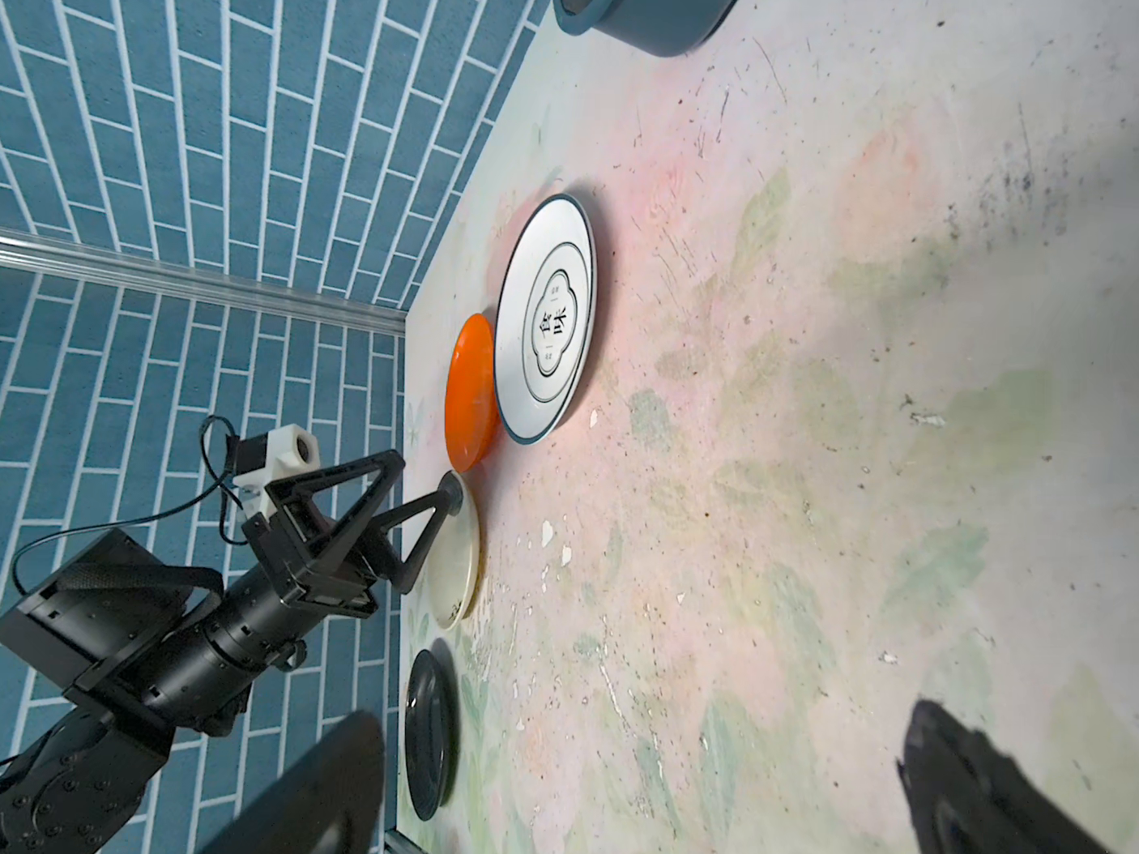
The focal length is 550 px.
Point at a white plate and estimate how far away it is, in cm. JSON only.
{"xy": [548, 285], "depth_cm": 44.5}
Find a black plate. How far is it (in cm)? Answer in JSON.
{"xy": [428, 700], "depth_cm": 58.0}
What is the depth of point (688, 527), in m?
0.285
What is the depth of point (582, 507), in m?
0.380
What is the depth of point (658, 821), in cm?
28.3
